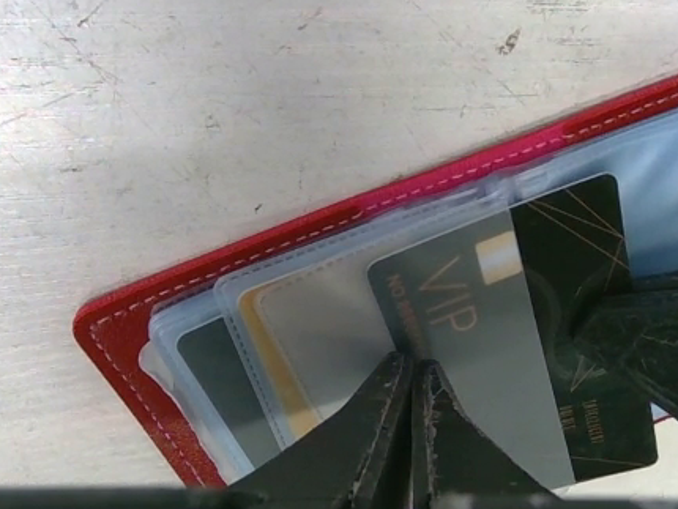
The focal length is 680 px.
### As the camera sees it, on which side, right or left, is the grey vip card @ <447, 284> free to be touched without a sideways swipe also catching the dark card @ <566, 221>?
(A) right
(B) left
B

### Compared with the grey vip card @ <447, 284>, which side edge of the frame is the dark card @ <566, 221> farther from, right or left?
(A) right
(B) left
B

